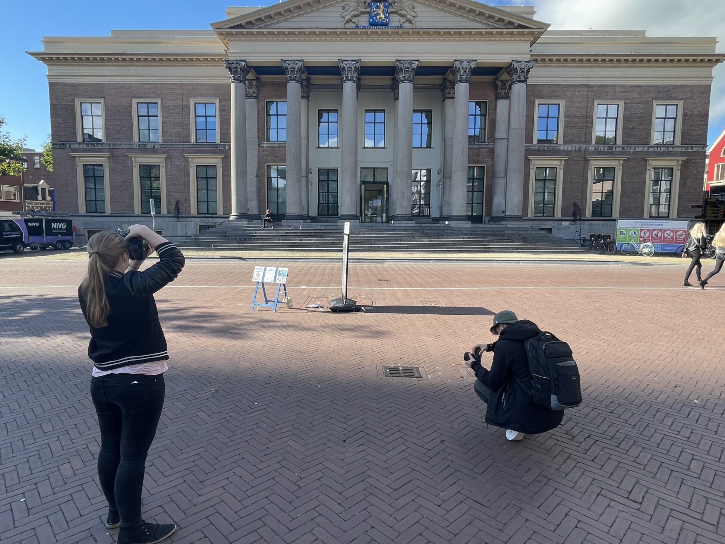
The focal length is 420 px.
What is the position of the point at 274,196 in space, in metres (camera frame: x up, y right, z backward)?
(5.98, -7.01, -32.54)

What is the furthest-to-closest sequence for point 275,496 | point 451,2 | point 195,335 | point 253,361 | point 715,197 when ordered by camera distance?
point 715,197, point 451,2, point 195,335, point 253,361, point 275,496

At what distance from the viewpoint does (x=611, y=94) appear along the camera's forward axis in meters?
32.1

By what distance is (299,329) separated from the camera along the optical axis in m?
7.63

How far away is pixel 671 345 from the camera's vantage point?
699cm

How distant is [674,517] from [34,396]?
615 centimetres

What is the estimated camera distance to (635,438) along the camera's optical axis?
13.2 feet

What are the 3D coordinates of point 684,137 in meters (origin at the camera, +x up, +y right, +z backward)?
(10.42, 24.72, -32.43)

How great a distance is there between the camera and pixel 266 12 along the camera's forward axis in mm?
26174

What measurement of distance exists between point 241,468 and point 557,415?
2651mm

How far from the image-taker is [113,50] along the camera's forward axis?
31243 mm

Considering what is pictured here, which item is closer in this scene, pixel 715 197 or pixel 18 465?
pixel 18 465

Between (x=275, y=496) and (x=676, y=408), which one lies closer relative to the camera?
(x=275, y=496)

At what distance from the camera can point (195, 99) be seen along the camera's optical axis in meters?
31.9

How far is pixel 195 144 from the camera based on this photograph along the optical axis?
32224mm

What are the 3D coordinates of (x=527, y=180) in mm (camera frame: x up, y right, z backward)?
(7220, 12858, -32765)

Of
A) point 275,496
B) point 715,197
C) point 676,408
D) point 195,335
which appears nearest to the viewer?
point 275,496

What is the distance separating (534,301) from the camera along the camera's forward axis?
34.5ft

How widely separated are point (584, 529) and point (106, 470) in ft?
10.2

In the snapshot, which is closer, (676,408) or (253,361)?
(676,408)

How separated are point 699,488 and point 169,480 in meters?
4.09

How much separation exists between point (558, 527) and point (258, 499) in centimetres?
208

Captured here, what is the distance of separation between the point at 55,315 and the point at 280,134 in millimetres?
26099
